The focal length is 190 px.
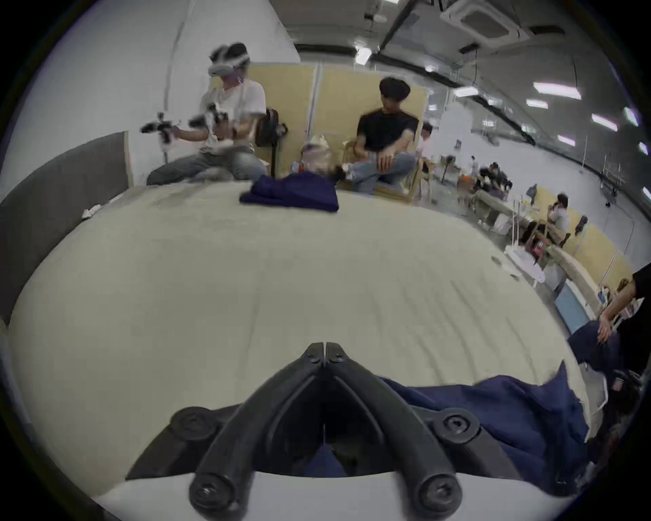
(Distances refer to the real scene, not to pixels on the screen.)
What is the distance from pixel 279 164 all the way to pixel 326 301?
161.8 cm

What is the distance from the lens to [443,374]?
20.8cm

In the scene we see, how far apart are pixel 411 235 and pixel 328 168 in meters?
1.178

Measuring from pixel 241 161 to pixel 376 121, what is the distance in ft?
3.212

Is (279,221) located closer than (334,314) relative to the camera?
No

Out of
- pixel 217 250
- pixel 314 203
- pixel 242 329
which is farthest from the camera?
pixel 314 203

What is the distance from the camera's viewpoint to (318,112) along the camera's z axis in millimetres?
1350

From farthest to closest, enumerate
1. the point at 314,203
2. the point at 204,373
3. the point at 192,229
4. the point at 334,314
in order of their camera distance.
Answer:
the point at 314,203
the point at 192,229
the point at 334,314
the point at 204,373

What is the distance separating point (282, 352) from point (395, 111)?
4.999ft

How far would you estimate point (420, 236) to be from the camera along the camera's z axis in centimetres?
56.1

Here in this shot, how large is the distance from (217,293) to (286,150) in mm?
1611

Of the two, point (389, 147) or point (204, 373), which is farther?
point (389, 147)

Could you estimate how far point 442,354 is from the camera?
9.26 inches

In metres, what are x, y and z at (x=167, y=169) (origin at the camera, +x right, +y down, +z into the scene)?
(-0.914, -0.530, 0.780)

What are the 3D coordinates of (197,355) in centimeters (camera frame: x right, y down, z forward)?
(-16.3, 12.0, 19.2)

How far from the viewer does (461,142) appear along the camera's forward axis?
522.1cm

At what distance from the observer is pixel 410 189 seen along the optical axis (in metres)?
1.200

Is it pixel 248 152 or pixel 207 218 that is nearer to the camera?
pixel 207 218

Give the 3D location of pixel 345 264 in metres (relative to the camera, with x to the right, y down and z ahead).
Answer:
(0.041, 0.006, 0.386)

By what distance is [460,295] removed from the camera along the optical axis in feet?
1.148

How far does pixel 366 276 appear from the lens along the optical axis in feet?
1.189

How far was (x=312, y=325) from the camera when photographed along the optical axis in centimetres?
26.1
